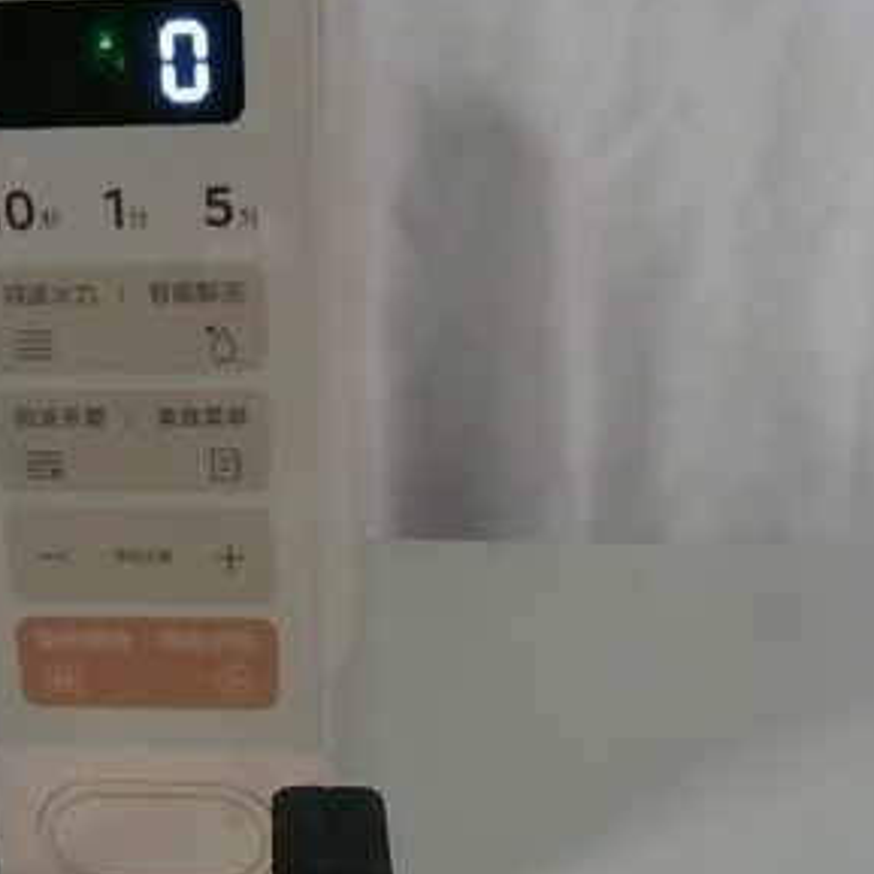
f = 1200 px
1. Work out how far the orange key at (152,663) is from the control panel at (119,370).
About 7 centimetres.
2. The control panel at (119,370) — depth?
About 25 centimetres.
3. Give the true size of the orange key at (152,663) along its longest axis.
About 6 centimetres.
